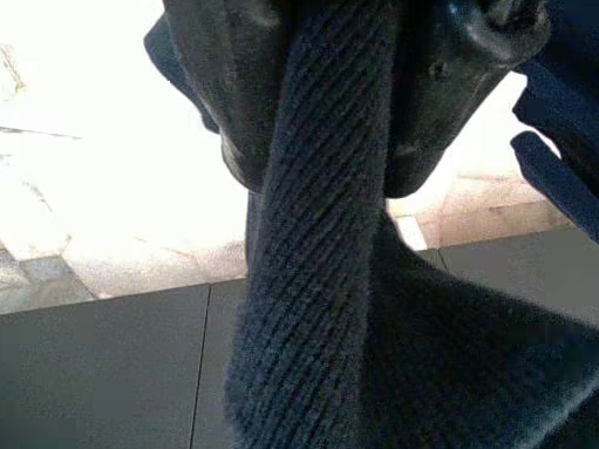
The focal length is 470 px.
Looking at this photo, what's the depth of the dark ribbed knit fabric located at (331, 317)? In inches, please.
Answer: 2.2in.
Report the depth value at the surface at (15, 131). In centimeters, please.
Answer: 82.5cm.
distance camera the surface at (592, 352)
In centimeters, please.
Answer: 5.9cm.
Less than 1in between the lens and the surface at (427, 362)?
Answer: No.
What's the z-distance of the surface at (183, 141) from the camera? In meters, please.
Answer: 0.857m.
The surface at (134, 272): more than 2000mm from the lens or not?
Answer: No.
